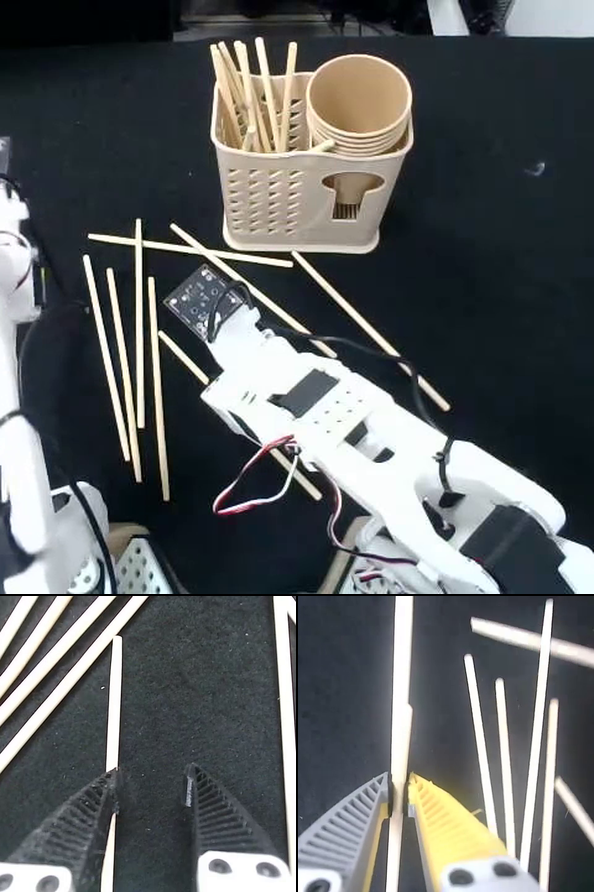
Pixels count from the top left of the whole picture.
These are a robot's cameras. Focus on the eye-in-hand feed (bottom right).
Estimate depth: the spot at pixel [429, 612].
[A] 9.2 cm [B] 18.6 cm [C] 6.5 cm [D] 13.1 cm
[B]
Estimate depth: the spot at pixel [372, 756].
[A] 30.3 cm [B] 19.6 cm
[B]
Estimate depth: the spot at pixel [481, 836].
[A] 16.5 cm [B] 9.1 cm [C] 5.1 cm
[B]
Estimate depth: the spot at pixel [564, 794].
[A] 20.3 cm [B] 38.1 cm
[A]
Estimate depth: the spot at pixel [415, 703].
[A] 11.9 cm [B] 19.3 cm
[B]
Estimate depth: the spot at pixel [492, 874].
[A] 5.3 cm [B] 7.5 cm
[B]
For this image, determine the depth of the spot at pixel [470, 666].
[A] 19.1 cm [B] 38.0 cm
[A]
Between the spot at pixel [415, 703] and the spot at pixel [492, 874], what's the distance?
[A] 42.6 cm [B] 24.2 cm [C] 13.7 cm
[C]
